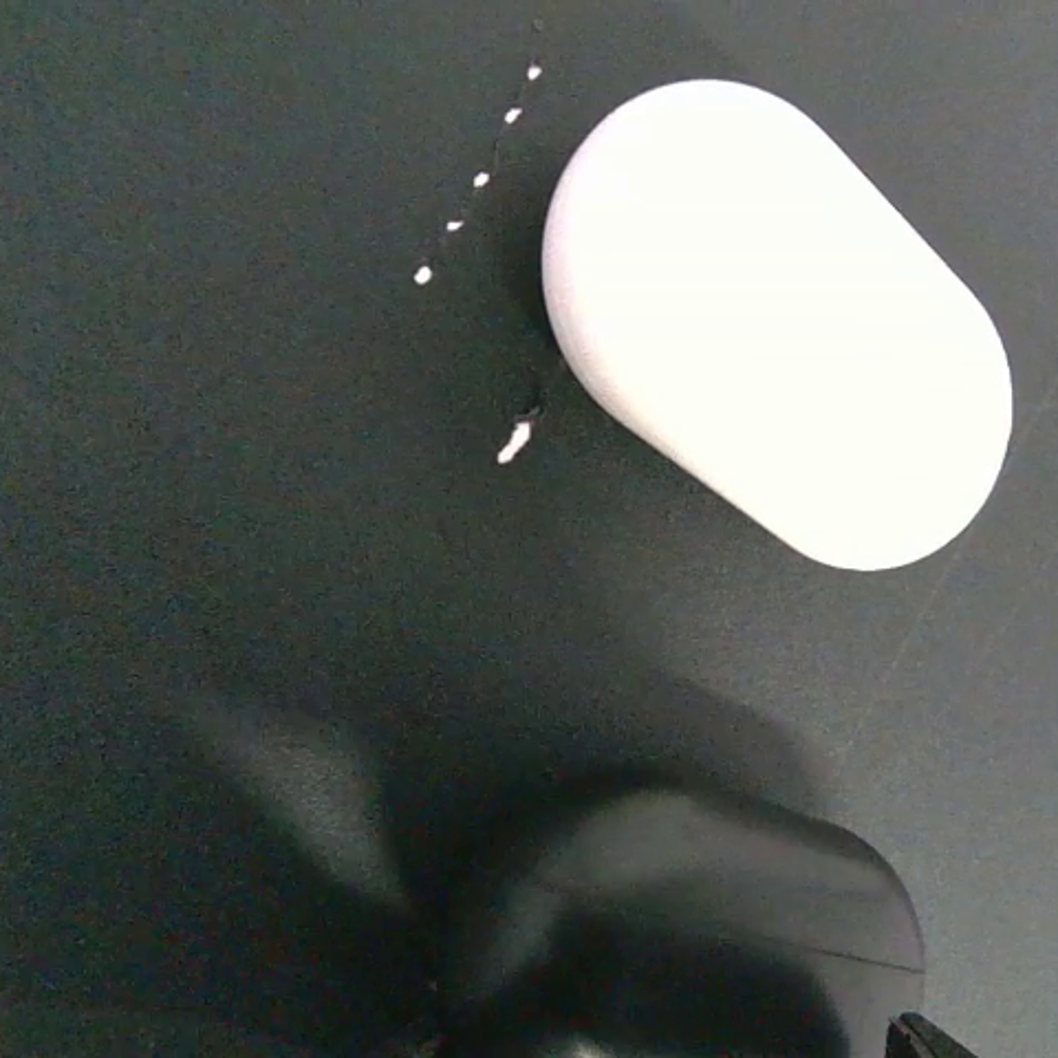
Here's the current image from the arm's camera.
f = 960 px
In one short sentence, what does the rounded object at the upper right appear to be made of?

It appears to be made of smooth plastic.

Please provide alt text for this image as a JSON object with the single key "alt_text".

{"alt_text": "A smooth white object with rounded ends on a dark surface with small white marks, with a dark, glossy shape at the bottom."}

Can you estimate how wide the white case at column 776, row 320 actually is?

Around 39mm

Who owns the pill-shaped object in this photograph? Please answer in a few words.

The photo cannot show that.

